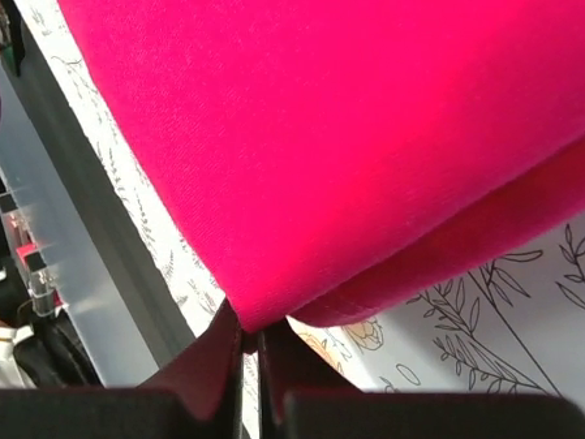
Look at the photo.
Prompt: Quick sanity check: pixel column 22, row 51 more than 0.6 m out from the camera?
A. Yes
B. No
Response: B

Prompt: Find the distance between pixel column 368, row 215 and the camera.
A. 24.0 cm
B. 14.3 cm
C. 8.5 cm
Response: C

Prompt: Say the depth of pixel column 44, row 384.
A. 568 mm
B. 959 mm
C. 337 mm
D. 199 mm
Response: B

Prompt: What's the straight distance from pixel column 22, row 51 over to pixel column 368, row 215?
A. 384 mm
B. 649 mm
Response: A

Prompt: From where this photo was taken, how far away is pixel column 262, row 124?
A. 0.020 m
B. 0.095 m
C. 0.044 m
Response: B

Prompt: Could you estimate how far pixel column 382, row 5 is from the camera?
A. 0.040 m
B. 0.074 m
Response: B

